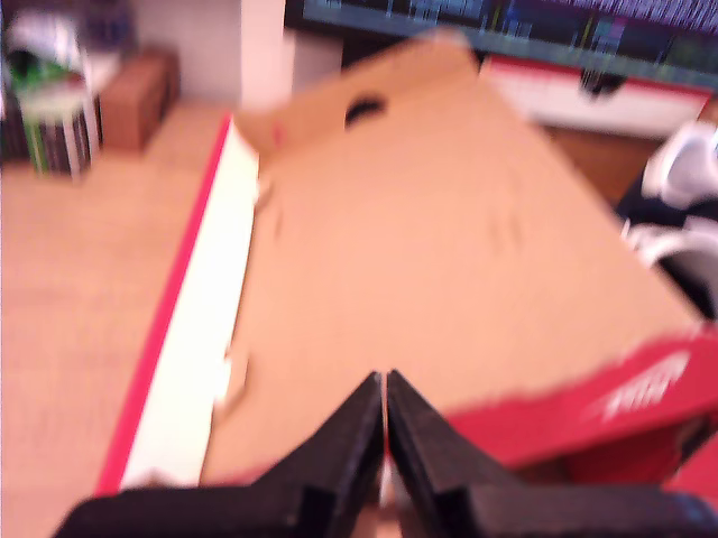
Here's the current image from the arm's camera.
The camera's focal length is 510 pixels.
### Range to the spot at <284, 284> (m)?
0.298 m

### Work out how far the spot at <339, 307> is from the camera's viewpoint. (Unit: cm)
26.1 cm

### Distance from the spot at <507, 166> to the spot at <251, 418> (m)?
0.189 m

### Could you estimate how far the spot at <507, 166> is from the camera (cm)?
28.4 cm

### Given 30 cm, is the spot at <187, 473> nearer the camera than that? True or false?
true

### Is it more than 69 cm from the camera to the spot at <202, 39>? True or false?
false

